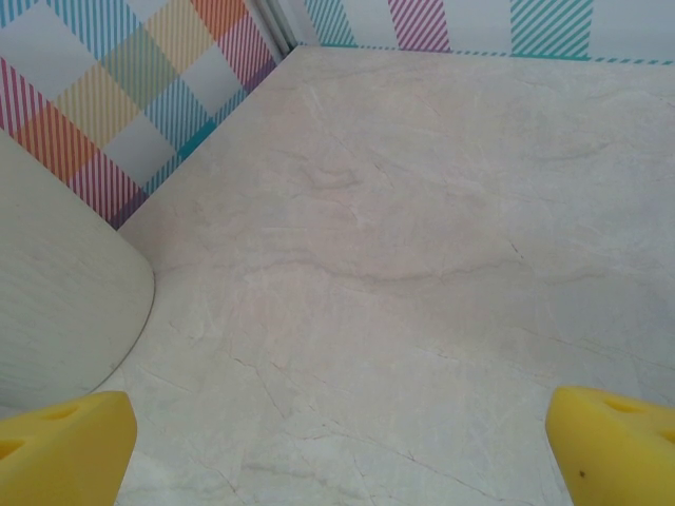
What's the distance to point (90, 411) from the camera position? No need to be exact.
79 mm
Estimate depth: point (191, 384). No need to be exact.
405 mm
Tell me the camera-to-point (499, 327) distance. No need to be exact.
325 mm
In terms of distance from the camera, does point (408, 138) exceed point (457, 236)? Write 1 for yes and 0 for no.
1
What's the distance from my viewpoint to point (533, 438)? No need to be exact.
275 mm
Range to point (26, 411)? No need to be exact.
463 mm
